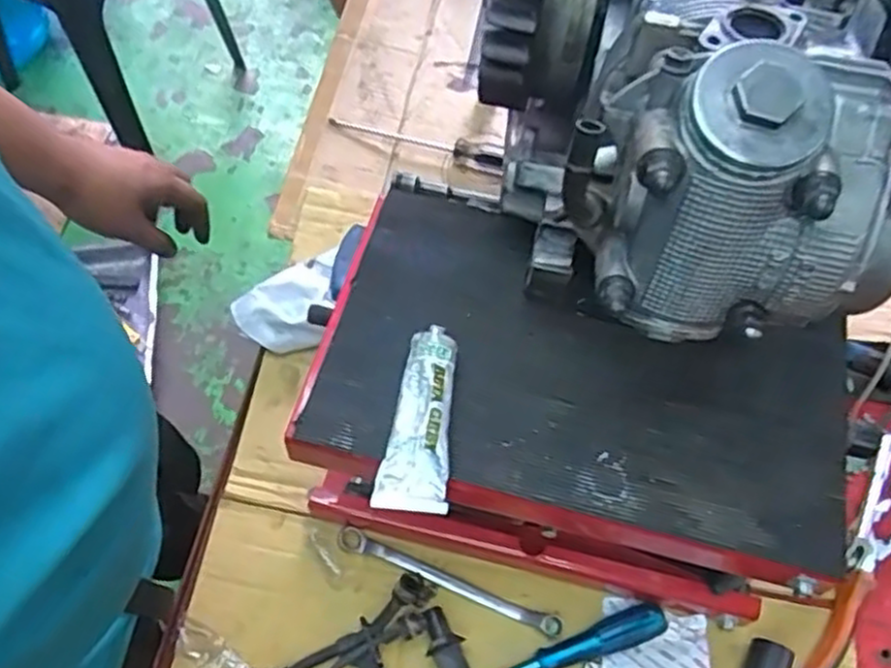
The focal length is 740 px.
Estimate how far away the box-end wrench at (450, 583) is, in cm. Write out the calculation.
Edges: (339, 534), (561, 630)
True size across the view ≈ 19.6 cm
Size in pixels = √((561 − 339)² + (630 − 534)²) = 242 px
Depth = focal length × true size ÷ size in pixels = 740 × 19.6 ÷ 242 = 59.9 cm
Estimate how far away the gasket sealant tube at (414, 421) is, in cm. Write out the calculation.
Edges: (429, 327), (419, 513)
True size across the view ≈ 11.9 cm
Size in pixels = √((429 − 419)² + (513 − 327)²) = 186 px
Depth = focal length × true size ÷ size in pixels = 740 × 11.9 ÷ 186 = 47.3 cm
